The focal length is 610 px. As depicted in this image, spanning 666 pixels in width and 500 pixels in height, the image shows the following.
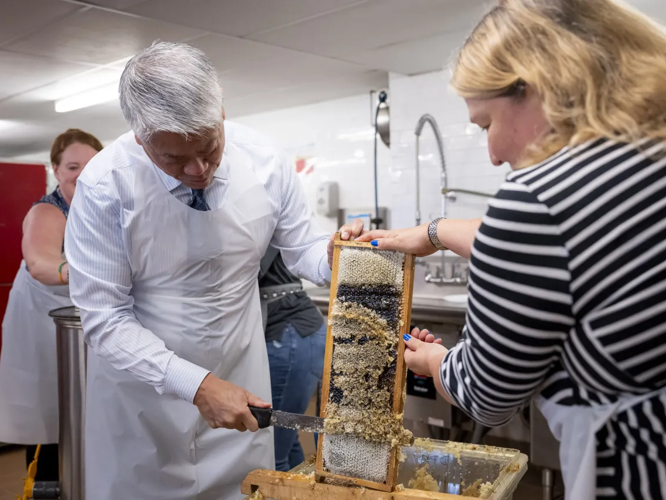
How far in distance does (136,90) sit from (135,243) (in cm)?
41

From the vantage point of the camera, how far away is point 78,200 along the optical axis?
1.64 meters

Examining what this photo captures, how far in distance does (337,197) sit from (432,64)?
5.10 feet

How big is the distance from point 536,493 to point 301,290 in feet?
5.88

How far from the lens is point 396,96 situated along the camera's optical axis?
13.7ft

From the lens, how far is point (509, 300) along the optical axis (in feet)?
2.81

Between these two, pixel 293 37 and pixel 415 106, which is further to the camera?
pixel 415 106

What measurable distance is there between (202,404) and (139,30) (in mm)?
2299

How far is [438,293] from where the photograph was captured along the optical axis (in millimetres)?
3773

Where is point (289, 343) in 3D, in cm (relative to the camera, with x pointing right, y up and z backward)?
(-17, -35, -233)

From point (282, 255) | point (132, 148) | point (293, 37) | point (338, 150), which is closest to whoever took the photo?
point (132, 148)

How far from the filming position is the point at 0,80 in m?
4.11

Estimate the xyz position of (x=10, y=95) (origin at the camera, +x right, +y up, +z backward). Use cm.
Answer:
(-237, 114, -456)

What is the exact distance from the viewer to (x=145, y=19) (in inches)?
116

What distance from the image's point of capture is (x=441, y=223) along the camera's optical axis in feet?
4.44

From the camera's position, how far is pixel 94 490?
174 cm

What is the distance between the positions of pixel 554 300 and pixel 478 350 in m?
0.15

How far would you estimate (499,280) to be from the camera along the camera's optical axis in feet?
2.83

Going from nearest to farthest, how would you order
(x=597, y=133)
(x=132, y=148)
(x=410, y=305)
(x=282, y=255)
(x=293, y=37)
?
(x=597, y=133) < (x=410, y=305) < (x=132, y=148) < (x=282, y=255) < (x=293, y=37)

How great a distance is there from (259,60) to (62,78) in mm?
1396

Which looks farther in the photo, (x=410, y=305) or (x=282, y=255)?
(x=282, y=255)

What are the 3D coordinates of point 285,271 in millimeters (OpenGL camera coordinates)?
(-184, -82, -2392)
